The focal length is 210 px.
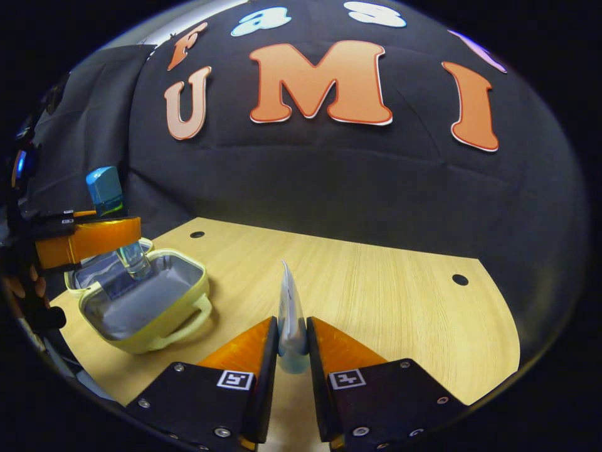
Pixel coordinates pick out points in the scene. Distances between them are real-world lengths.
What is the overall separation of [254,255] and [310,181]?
10.99 inches

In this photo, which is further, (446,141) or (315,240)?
(315,240)

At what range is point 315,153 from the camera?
1.596 ft

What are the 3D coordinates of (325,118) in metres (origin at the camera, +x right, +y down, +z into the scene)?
(0.062, -0.296, 0.423)

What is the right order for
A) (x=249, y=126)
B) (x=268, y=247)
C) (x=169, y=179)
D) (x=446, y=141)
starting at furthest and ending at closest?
(x=169, y=179) > (x=268, y=247) > (x=249, y=126) > (x=446, y=141)

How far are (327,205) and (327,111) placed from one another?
0.959ft

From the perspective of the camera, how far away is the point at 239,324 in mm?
324

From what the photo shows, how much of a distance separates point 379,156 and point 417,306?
0.404 m

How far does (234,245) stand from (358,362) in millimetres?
568

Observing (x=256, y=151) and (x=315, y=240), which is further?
(x=315, y=240)

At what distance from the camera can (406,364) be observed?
0.061 metres

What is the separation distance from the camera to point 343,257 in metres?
0.547

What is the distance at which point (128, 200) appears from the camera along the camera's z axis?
719mm

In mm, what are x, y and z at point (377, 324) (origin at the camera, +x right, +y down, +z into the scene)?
(150, 212, 326)

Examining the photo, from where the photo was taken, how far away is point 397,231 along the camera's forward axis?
54.4 centimetres

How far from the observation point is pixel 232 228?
2.292 feet

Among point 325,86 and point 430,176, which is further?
point 430,176

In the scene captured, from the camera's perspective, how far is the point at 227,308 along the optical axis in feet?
1.179

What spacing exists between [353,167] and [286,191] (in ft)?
0.690

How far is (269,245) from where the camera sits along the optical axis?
597mm

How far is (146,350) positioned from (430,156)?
748 millimetres

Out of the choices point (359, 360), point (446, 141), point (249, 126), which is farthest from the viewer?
point (249, 126)

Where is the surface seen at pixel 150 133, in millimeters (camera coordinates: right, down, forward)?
(-632, -460, 590)
